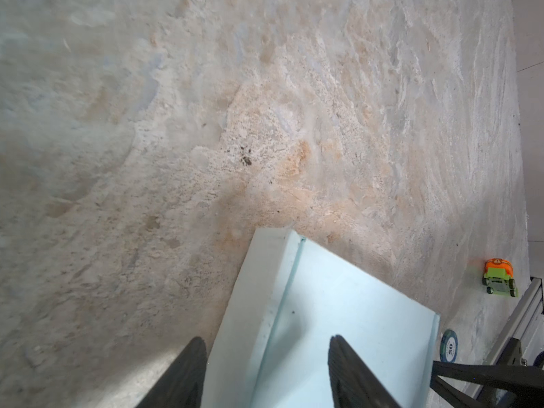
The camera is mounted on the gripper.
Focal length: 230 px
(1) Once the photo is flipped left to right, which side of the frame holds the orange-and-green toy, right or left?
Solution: Left.
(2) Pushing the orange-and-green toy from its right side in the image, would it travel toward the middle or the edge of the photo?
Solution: The middle.
